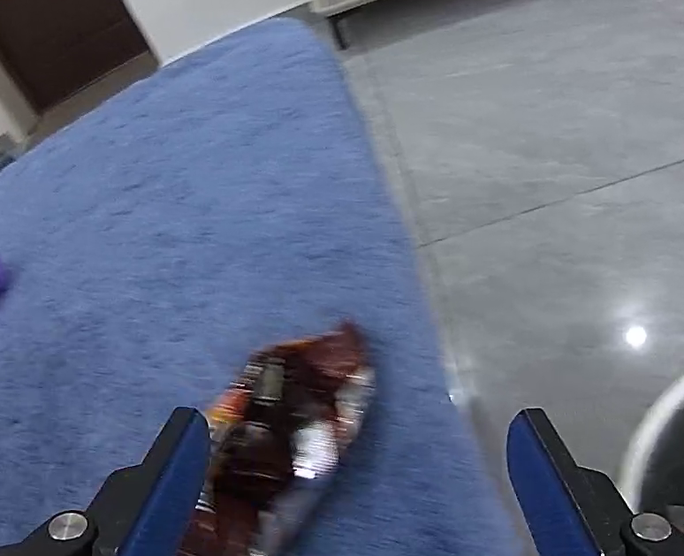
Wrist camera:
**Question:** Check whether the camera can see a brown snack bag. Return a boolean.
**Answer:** True

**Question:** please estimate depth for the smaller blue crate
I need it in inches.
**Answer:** Can't see any smaller blue crate

